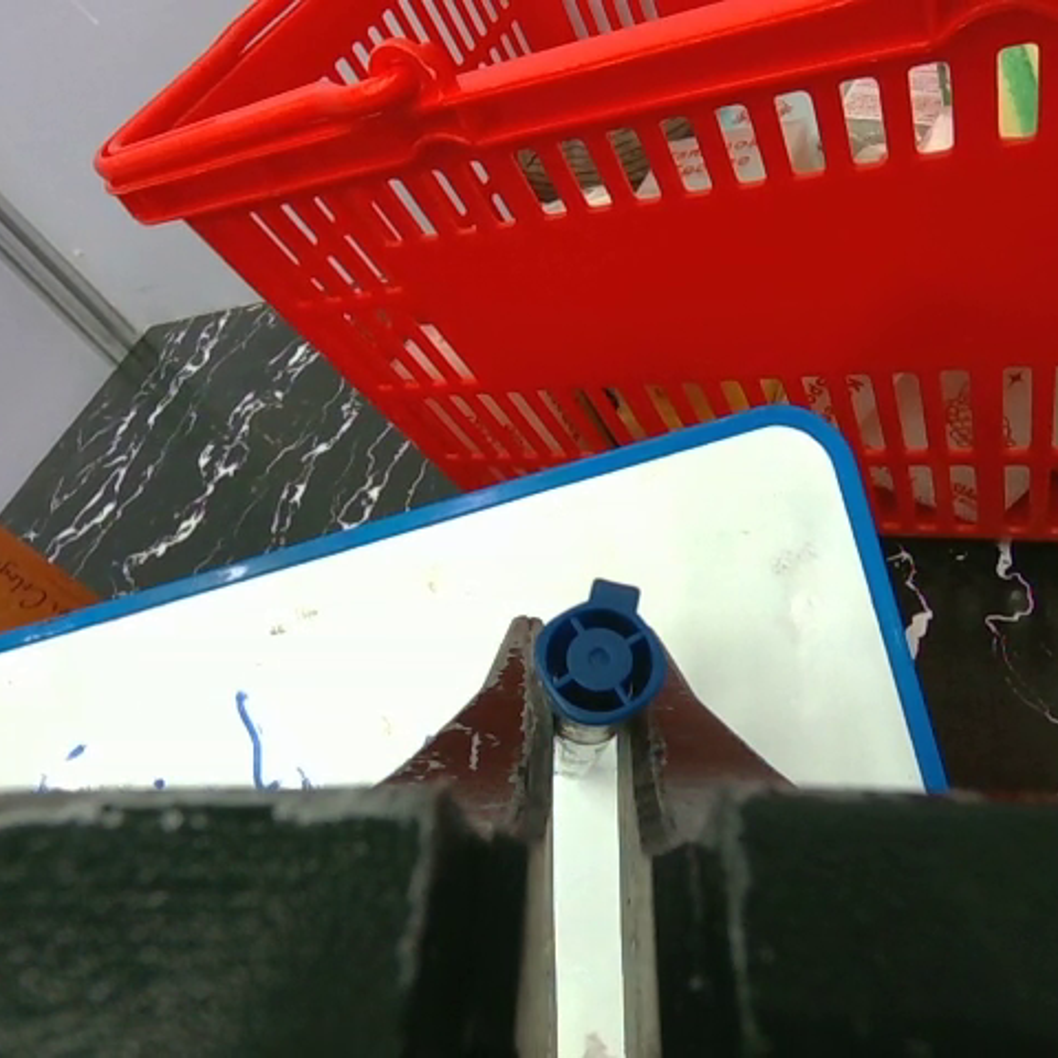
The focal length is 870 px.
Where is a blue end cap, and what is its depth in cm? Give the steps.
Pixel: (600, 655)
Edge pixels: (540, 680), (654, 632)
Apparent size = √((654 − 540)² + (680 − 632)²) = 124 px
Physical size ≈ 1.5 cm
Distance from the camera = focal length × physical size ÷ apparent size = 870 × 1.5 ÷ 124 = 10.5 cm
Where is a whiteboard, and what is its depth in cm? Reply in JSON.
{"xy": [300, 666], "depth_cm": 25.1}
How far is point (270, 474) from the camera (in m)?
0.588
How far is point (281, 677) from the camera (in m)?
0.252
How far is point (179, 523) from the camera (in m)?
0.593
